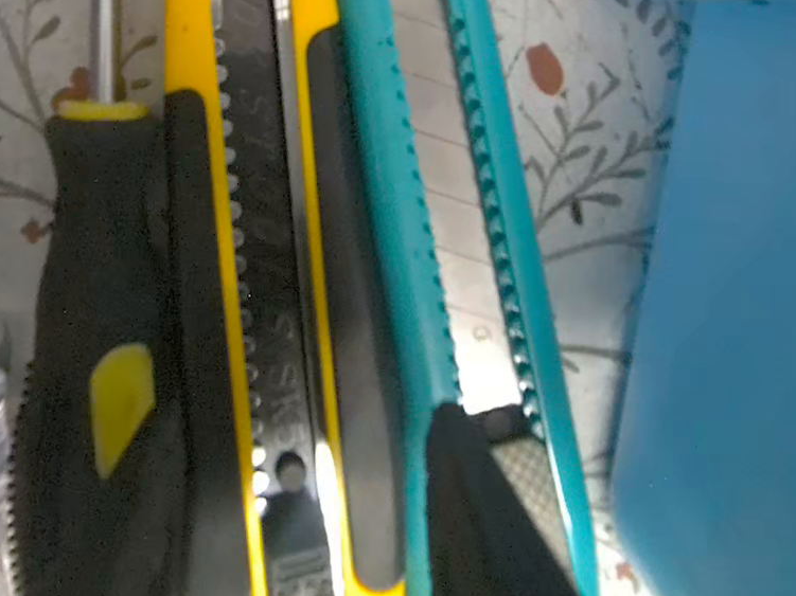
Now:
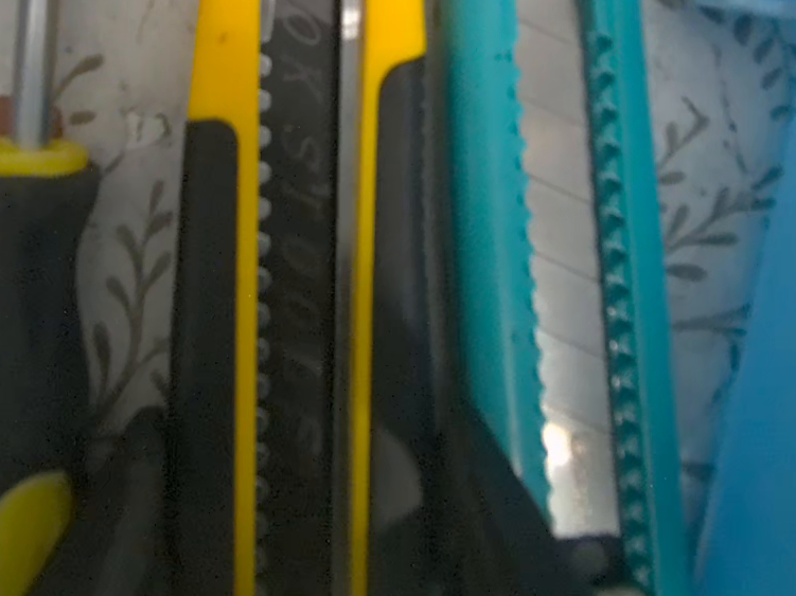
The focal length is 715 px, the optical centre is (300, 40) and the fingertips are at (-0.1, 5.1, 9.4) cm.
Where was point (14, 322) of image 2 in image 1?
[103, 231]
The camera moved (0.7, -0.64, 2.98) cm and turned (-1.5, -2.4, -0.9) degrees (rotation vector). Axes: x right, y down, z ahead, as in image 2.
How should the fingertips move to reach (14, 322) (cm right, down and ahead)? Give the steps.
Match in image 1: (103, 231)
Lens distortion: small
With the camera's turn undone = (103, 231) rotated by (1.5, 2.4, 0.9) degrees = (133, 206)
Parallax in x = 133 - 14 = 119 px
Pixels from centre = 133 - 300 = -167 px
Depth = (focal length · move right - pixels from centre · move ahead) / parallax = (715 · 0.7 - (-167) · 2.98) / 119 = (500.5 - (-497.66)) / 119 = 998.16 / 119 = 8.4 cm
Right of the camera ≈ -3.4 cm
Down from the camera ≈ 3.1 cm
From the fingertips = (right, down, depth) - fingertips = (-3.4, 3.1, 8.4) - (-0.1, 5.1, 9.4) = (-3.3, -2.0, -1.0) cm
Is that point where the fingertips would close? no
